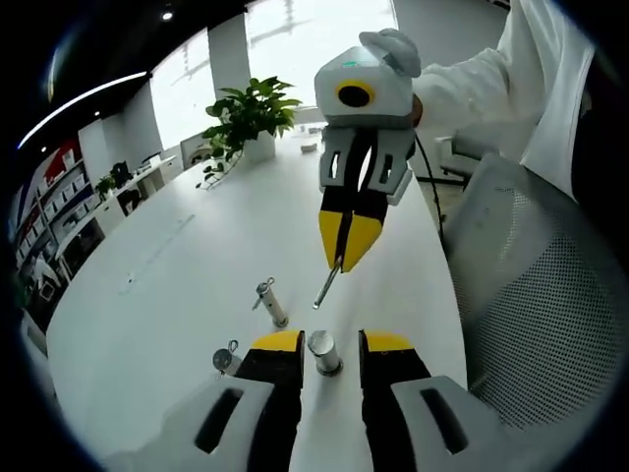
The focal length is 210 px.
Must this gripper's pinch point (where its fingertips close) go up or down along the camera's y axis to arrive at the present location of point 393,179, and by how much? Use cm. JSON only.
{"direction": "up", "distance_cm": 10.6}

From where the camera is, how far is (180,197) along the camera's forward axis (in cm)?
62.7

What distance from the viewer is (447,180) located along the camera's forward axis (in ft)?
6.797

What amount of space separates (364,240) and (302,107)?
250.7 centimetres

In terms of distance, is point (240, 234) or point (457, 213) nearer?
point (457, 213)

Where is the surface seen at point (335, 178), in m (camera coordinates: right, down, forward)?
(0.006, -0.052, 0.170)

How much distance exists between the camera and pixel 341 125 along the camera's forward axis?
0.168m

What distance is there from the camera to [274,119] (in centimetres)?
67.8

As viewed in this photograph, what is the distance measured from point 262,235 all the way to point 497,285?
374 millimetres

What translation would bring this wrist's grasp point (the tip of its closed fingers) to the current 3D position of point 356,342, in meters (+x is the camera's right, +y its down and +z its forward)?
(0.025, 0.047, 0.080)

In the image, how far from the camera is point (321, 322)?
0.718 feet

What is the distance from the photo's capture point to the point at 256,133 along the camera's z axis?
65.0 centimetres

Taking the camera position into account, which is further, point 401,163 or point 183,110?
point 183,110

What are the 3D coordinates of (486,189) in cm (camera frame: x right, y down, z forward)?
(22.2, -7.1, 22.3)

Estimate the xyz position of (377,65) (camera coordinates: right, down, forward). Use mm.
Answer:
(32, -115, 98)

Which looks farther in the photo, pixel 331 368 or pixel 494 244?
pixel 494 244

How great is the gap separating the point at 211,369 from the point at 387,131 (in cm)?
29.9

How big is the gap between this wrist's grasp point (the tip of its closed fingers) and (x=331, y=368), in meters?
0.071

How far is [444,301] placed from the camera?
0.711 ft

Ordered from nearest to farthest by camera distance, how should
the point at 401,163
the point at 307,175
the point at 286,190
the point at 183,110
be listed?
the point at 401,163
the point at 286,190
the point at 307,175
the point at 183,110

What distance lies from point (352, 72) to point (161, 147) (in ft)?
15.202

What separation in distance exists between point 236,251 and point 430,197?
2.076 meters

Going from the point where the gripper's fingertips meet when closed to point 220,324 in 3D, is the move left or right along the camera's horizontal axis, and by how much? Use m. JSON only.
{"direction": "left", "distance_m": 0.139}

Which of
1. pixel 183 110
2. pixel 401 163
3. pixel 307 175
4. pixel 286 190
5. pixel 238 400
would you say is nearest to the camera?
pixel 238 400

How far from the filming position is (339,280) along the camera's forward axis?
264 mm

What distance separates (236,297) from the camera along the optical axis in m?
0.255

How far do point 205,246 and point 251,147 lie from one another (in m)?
0.529
